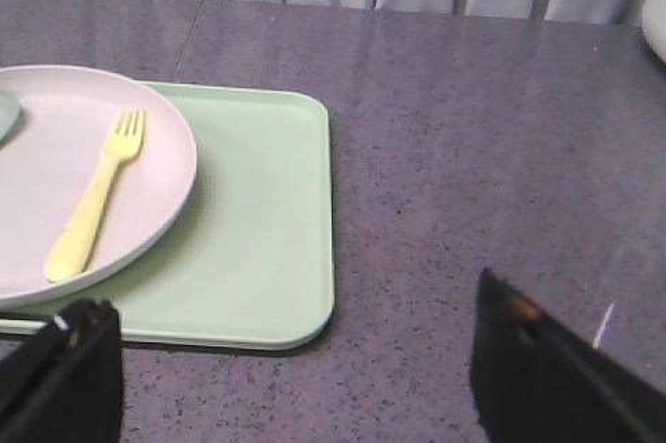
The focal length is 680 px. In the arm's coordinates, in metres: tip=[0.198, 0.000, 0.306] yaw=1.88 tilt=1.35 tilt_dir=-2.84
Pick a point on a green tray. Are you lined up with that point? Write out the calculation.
Green tray: pixel (238, 275)
Spot straight below the gripper: below the image
Gap right in the image ~ -0.025 m
Gap up in the image ~ 0.219 m
Image right, in the arm's axes = (cos(yaw), sin(yaw)) = (cos(1.88), sin(1.88)) = (-0.304, 0.953)
Image up, in the arm's axes = (-sin(yaw), cos(yaw)) = (-0.953, -0.304)
Move = gap right * image right + gap up * image up = -0.025 * (-0.304, 0.953) + 0.219 * (-0.953, -0.304) = (-0.201, -0.090) m
Target = tip + move = (0.198, 0.000) + (-0.201, -0.090) = (-0.003, -0.090) m
Length of the move = sqrt((-0.201)**2 + (-0.090)**2) = 0.220 m
Lined up (within 0.02 m)? 0.220 >= 0.02, so no
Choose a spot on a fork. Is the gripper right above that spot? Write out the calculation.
Fork: pixel (69, 254)
Spot straight below the gripper: below the image
Gap right in the image ~ -0.123 m
Gap up in the image ~ 0.222 m
Image right, in the arm's axes = (cos(yaw), sin(yaw)) = (cos(1.88), sin(1.88)) = (-0.304, 0.953)
Image up, in the arm's axes = (-sin(yaw), cos(yaw)) = (-0.953, -0.304)
Move = gap right * image right + gap up * image up = -0.123 * (-0.304, 0.953) + 0.222 * (-0.953, -0.304) = (-0.174, -0.185) m
Target = tip + move = (0.198, 0.000) + (-0.174, -0.185) = (0.024, -0.185) m
Length of the move = sqrt((-0.174)**2 + (-0.185)**2) = 0.254 m
Lined up (within 0.02 m)? 0.254 >= 0.02, so no
